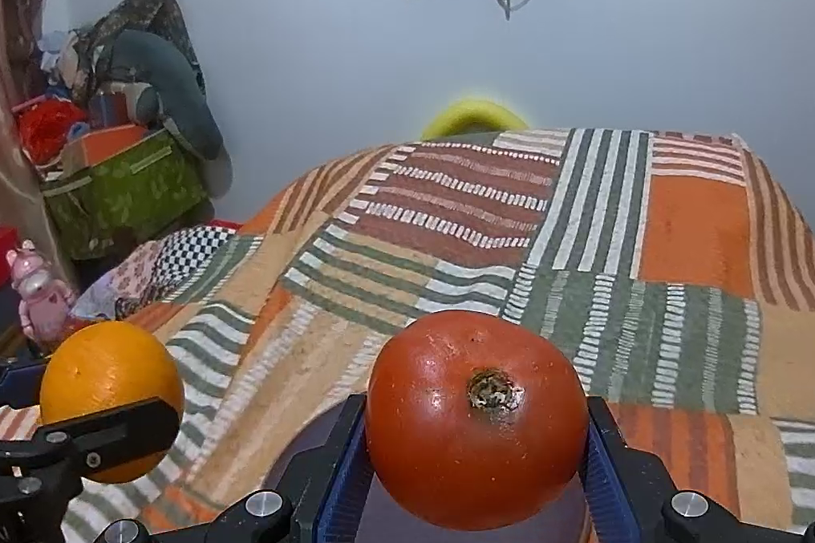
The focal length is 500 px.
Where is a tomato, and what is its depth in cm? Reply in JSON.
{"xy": [475, 407], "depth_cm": 8.7}
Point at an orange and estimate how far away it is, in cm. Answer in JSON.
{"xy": [109, 364], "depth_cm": 13.7}
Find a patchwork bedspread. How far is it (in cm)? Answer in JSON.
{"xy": [662, 259], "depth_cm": 43.4}
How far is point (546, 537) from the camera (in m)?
0.23
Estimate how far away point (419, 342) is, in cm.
9.9
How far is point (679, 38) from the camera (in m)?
1.03
